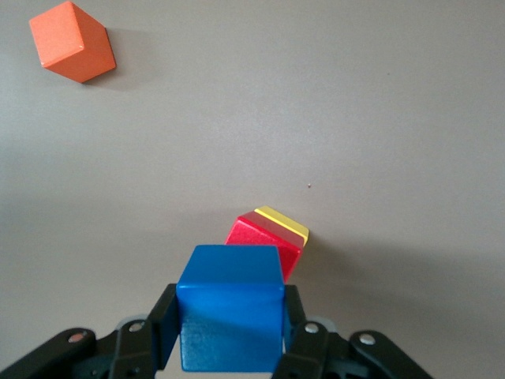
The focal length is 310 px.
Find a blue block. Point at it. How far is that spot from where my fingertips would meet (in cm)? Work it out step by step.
Where the fingertips would meet: at (234, 301), depth ~ 16.4 cm
Blue block: at (230, 285), depth ~ 13.3 cm
Ahead = object depth - fingertip depth = 13.3 - 16.4 = -3.1 cm
Right of the fingertips ~ 0.0 cm
Down from the fingertips ~ -1.8 cm
Total distance = sqrt(ahead**2 + right**2 + down**2) = sqrt((-3.1)**2 + 0.0**2 + (-1.8)**2) = 3.6 cm
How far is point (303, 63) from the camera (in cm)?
29.1
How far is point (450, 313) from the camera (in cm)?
27.0
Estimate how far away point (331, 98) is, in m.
0.29
